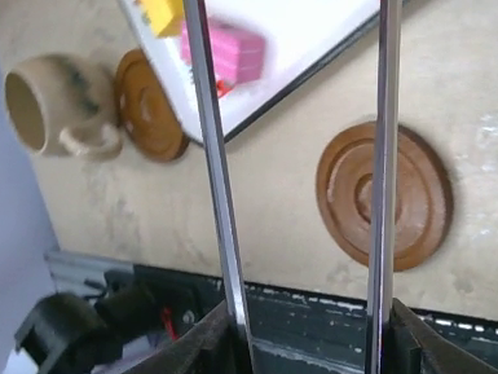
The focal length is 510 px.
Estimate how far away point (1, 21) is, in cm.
64.3
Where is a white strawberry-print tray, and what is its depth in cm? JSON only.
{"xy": [311, 16], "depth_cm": 35.2}
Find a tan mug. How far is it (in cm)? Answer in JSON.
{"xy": [61, 104], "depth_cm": 47.7}
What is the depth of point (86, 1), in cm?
51.6
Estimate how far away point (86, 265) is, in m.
0.734
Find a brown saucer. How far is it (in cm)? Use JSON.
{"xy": [146, 115], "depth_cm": 51.0}
